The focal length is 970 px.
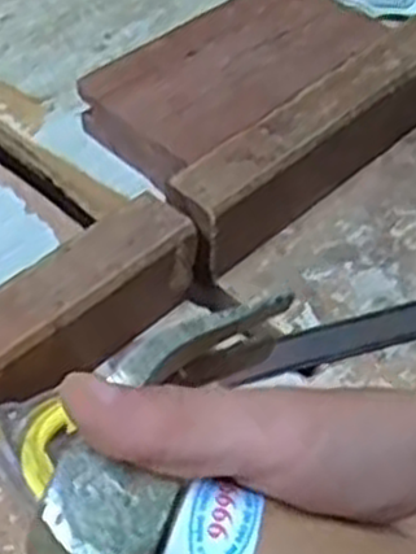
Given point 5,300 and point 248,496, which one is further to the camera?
point 5,300

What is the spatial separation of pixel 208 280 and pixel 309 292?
5.0 centimetres

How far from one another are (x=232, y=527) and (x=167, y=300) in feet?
0.740

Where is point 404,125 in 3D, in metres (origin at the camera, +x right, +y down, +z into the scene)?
(0.110, -0.085, 0.544)

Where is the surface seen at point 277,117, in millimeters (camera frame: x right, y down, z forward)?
(36, -80, 494)

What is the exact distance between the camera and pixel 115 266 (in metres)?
0.416

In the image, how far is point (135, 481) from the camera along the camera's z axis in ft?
0.753

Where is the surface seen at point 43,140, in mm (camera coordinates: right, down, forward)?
(-92, -76, 550)

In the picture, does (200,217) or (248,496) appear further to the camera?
(200,217)

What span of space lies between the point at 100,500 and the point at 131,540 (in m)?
0.012

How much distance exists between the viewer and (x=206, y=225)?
0.451m

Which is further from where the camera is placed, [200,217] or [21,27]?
[21,27]

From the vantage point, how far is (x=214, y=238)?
45.5cm

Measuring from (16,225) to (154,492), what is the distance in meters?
0.296

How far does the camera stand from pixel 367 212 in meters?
0.518

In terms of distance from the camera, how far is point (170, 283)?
447mm

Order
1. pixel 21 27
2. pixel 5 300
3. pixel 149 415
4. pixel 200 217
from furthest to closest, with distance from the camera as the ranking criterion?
pixel 21 27, pixel 200 217, pixel 5 300, pixel 149 415

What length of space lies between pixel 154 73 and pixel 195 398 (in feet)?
1.142

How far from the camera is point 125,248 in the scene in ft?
1.388

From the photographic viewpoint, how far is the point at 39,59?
60.4 centimetres

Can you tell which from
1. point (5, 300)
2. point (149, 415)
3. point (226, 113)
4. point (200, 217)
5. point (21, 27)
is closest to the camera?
point (149, 415)

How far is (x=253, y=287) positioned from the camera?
0.475 metres

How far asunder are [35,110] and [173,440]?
0.384 m
